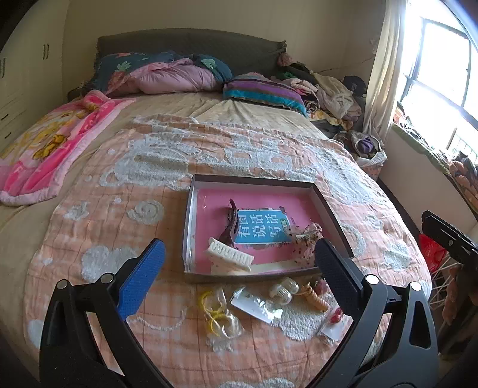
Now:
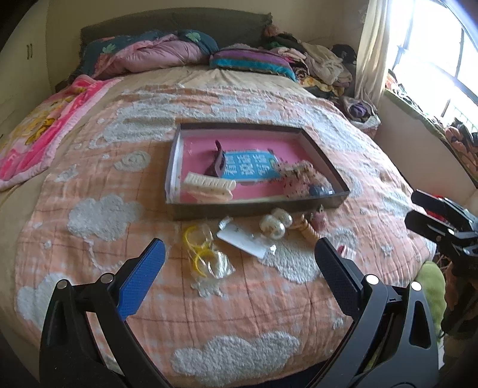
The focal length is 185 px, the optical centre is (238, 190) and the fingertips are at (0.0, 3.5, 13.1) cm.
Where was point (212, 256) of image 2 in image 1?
[226, 319]
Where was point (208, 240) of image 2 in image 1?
[222, 305]
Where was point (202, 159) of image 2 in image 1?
[216, 217]
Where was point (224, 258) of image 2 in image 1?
[236, 321]
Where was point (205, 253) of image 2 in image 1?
[220, 317]
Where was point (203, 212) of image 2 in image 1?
[219, 279]
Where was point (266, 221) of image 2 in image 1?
[276, 290]
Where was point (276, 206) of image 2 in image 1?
[285, 275]
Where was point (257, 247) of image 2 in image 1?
[265, 313]
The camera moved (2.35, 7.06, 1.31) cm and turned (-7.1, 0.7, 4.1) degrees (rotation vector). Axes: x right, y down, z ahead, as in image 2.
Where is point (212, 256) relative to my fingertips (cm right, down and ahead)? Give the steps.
In image 1: (226, 319)
Lens distortion: too large to triangulate
Depth ≈ 21.3 cm
Right of the camera ≈ -3.1 cm
Down from the camera ≈ 8.0 cm
Offset = (right, down, depth) - fingertips = (-3.1, 8.0, 21.3) - (0.0, 3.5, 13.1) = (-3.1, 4.5, 8.2) cm
Would the fingertips close on that exact spot? no
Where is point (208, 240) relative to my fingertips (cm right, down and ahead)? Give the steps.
In image 1: (222, 305)
Lens distortion: too large to triangulate
Depth ≈ 22.4 cm
Right of the camera ≈ -3.8 cm
Down from the camera ≈ 6.3 cm
Offset = (right, down, depth) - fingertips = (-3.8, 6.3, 22.4) - (0.0, 3.5, 13.1) = (-3.8, 2.8, 9.3) cm
Would the fingertips close on that exact spot? no
